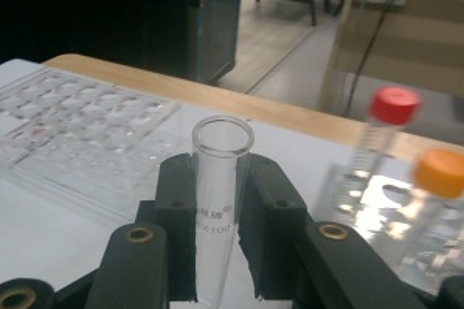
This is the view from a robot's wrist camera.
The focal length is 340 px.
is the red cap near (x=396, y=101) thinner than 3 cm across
Yes
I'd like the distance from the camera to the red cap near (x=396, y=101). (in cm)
16.1 cm
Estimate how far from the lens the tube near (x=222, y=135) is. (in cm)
9.2 cm
